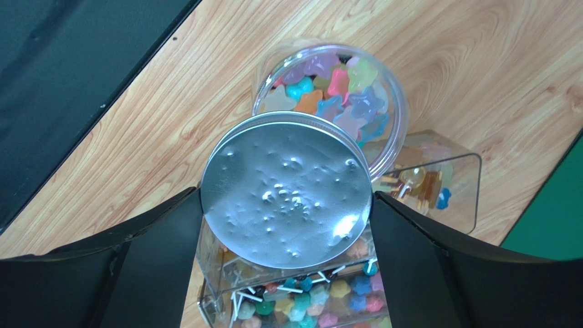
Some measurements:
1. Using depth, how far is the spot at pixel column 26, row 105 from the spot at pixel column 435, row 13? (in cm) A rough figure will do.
32 centimetres
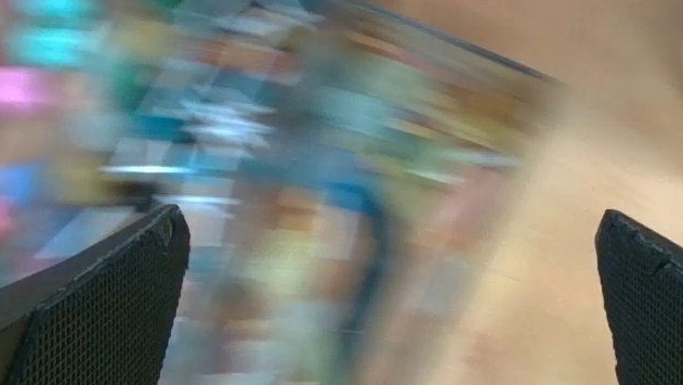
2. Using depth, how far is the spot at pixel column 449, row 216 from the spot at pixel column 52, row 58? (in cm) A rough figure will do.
21 centimetres
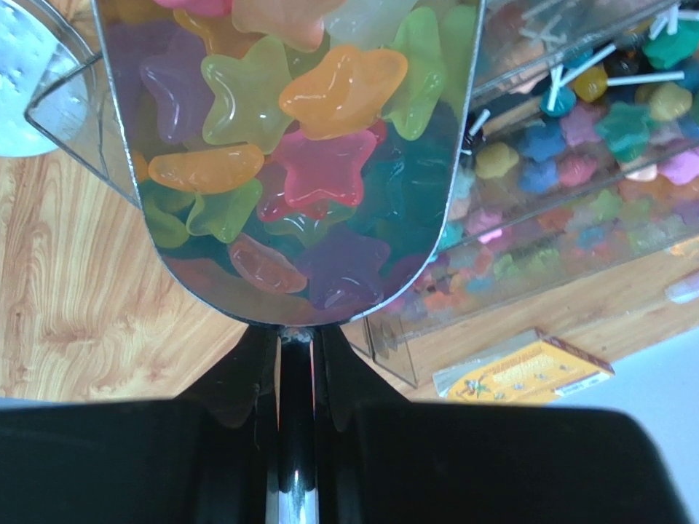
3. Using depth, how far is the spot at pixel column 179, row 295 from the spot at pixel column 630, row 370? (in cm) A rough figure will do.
55 centimetres
